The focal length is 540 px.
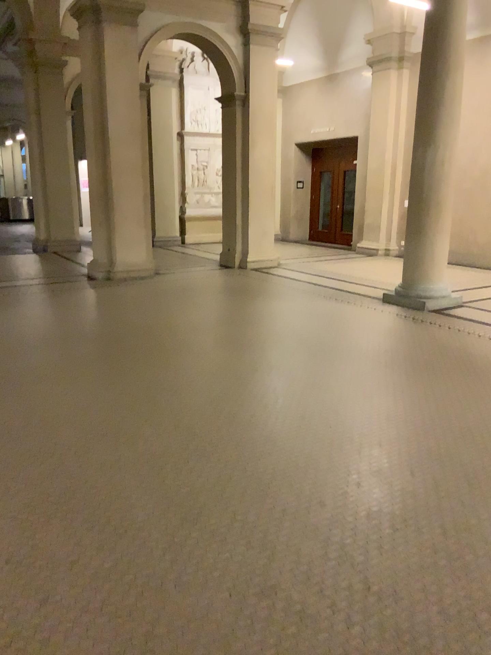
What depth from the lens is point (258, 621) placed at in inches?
76.1

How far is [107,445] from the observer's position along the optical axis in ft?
10.6

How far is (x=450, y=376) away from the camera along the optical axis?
4418mm

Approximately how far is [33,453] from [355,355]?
287 cm

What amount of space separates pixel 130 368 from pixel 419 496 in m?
2.62

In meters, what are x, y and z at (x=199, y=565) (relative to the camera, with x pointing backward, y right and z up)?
(-2.22, -0.18, -1.00)

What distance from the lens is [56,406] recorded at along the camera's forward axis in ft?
12.4

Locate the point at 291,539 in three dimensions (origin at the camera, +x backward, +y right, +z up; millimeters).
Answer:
(-2379, 206, -959)

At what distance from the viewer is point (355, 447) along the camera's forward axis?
3215 mm

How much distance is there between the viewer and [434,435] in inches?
133

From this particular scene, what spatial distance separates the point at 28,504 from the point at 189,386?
5.58 ft

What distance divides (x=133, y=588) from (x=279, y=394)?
2.11 m

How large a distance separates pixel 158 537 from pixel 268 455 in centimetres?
91

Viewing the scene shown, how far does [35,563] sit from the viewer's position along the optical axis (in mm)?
2217

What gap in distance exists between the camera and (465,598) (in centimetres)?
205

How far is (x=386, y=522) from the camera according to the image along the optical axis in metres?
2.51

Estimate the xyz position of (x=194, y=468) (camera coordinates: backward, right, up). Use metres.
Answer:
(-2.98, -0.27, -0.81)

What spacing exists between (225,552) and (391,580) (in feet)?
2.22
